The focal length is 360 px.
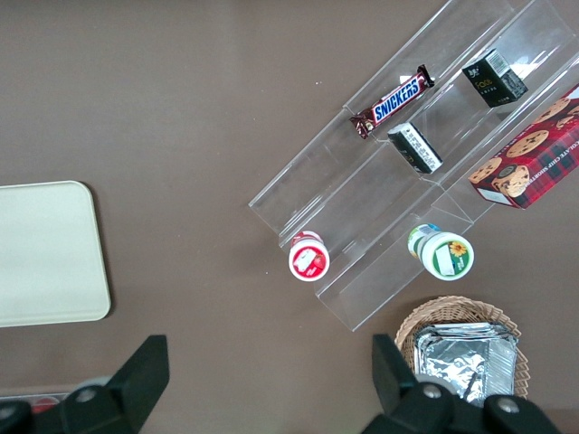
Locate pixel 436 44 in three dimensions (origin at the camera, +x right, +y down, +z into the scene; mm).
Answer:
(225, -271, 575)

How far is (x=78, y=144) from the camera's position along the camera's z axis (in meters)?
0.62

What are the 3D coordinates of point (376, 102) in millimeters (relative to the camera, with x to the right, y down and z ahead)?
(117, -160, 514)

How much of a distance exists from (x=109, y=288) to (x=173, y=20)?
0.48 meters

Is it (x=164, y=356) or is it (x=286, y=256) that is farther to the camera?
(x=286, y=256)

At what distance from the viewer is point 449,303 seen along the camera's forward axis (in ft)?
2.03

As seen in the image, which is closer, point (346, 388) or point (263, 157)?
point (263, 157)

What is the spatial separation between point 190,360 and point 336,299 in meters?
0.30

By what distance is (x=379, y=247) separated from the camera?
620 millimetres

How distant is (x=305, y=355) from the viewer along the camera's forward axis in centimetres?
66.5

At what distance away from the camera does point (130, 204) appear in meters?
0.63

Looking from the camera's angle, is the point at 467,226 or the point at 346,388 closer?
the point at 467,226

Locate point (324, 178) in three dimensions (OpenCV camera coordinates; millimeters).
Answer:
(50, -62, 618)

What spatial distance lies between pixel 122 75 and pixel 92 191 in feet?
0.67

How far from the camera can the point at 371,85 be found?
0.58 meters

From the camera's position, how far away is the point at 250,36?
1.923ft

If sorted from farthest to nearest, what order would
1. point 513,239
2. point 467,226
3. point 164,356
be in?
1. point 513,239
2. point 467,226
3. point 164,356

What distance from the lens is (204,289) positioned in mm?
652

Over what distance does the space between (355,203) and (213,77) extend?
31.7 centimetres

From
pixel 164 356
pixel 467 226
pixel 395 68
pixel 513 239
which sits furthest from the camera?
pixel 513 239

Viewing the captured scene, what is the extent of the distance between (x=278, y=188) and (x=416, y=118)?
25.6 centimetres

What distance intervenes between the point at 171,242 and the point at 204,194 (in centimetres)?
10.7

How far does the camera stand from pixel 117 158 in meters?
0.62
